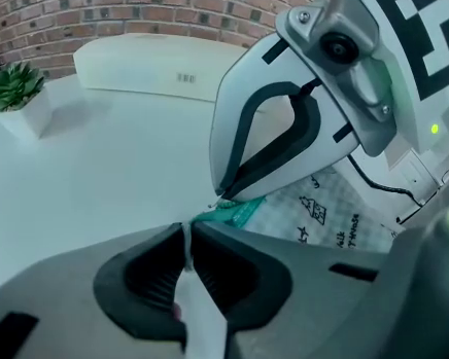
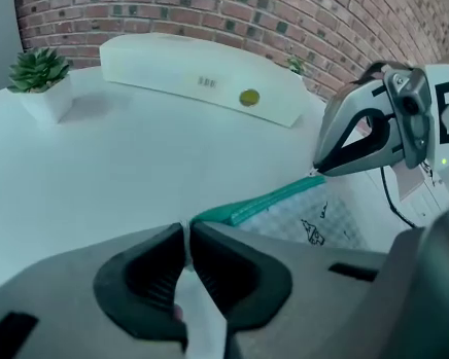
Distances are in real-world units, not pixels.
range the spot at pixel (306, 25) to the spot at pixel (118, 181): 809 millimetres
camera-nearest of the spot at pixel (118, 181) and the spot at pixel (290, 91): The spot at pixel (118, 181)
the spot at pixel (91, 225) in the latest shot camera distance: 90 millimetres
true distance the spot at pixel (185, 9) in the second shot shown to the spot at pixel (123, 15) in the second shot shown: 249 millimetres
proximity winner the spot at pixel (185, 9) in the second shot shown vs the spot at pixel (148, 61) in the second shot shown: The spot at pixel (148, 61) in the second shot shown
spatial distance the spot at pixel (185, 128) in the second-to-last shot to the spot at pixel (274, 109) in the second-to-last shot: 173 millimetres
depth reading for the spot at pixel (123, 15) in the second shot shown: 301 millimetres
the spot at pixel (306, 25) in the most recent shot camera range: 428 millimetres
